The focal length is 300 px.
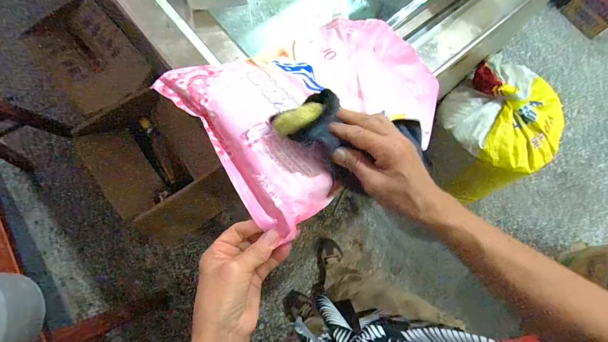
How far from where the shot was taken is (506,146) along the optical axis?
0.823 metres

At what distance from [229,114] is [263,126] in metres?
0.037

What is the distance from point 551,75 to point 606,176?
484 millimetres

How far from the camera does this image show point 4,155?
1.147 metres

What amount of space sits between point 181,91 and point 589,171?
5.361 ft

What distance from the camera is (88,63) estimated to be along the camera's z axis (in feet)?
3.535

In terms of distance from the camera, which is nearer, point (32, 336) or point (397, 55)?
point (397, 55)

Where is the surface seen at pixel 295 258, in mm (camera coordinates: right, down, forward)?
(-33, 355, 1227)

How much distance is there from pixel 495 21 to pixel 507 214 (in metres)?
1.034

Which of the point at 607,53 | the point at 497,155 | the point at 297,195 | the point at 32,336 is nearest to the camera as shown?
the point at 297,195

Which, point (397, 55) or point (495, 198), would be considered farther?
point (495, 198)

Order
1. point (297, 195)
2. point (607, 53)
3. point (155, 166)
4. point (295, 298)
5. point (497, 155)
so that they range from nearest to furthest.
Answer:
point (297, 195) < point (497, 155) < point (155, 166) < point (295, 298) < point (607, 53)

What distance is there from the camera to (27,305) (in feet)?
2.146

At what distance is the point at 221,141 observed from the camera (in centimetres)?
32.4

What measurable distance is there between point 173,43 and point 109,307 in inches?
45.58

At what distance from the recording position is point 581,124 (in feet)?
4.182

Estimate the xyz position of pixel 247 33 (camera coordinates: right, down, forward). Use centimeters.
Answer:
(-8.9, -21.6, 47.6)

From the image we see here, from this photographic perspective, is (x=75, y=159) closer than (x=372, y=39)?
No

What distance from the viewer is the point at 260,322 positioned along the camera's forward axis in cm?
114.2

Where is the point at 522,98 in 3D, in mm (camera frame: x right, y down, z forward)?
(597, -199, 828)

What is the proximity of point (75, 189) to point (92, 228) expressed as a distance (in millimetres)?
181

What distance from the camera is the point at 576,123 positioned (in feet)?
4.190

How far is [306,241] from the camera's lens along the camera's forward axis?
1.238 metres
